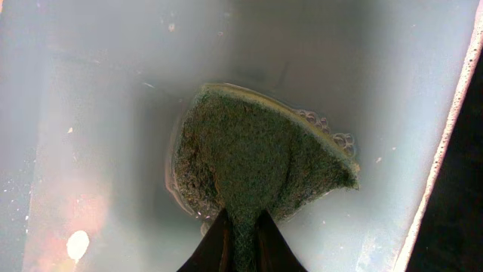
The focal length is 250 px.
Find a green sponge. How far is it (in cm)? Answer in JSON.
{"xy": [256, 151], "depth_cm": 9.0}
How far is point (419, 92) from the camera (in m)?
0.098
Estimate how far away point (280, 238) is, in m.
0.070
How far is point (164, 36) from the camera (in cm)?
8.9
